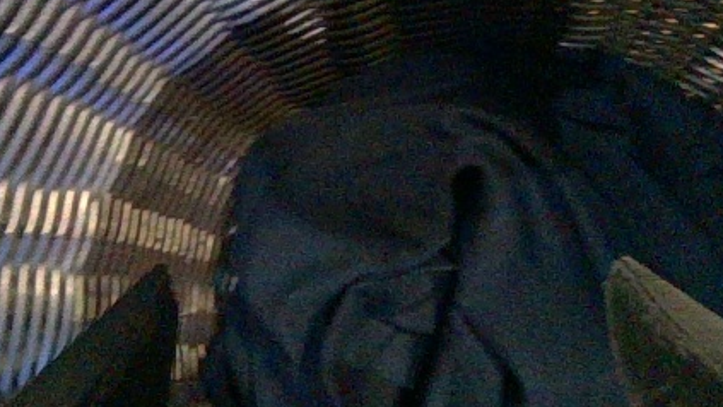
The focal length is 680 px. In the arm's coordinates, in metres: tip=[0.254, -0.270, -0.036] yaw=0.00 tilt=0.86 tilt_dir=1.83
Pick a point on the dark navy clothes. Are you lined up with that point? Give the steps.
Dark navy clothes: at (491, 289)
Going straight down, the gripper lands at: (462, 310)
Offset right in the picture ≈ 0.010 m
Offset up in the picture ≈ 0.007 m
Picture right, in the arm's axes = (cos(yaw), sin(yaw)) = (cos(0.00), sin(0.00)) = (1.000, 0.000)
Picture up, in the arm's axes = (-sin(yaw), cos(yaw)) = (0.000, 1.000)
Move = offset right · picture right + offset up · picture up = 0.010 · (1.000, 0.000) + 0.007 · (0.000, 1.000) = (0.010, 0.007) m
New position = tip + move = (0.254, -0.270) + (0.010, 0.007) = (0.264, -0.263) m
Distance to move = √(0.010² + 0.007²) = 0.012 m
Lined up (within 0.02 m)? 0.012 < 0.02, so yes
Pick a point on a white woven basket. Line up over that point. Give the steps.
White woven basket: at (31, 48)
Going straight down, the gripper lands at: (462, 310)
Offset right in the picture ≈ -0.114 m
Offset up in the picture ≈ 0.071 m
Picture right, in the arm's axes = (cos(yaw), sin(yaw)) = (cos(0.00), sin(0.00)) = (1.000, 0.000)
Picture up, in the arm's axes = (-sin(yaw), cos(yaw)) = (0.000, 1.000)
Move = offset right · picture right + offset up · picture up = -0.114 · (1.000, 0.000) + 0.071 · (0.000, 1.000) = (-0.114, 0.071) m
New position = tip + move = (0.254, -0.270) + (-0.114, 0.071) = (0.140, -0.199) m
Distance to move = √((-0.114)² + 0.071²) = 0.134 m
Lined up to begin with (within 0.02 m)? 0.134 ≥ 0.02, so no
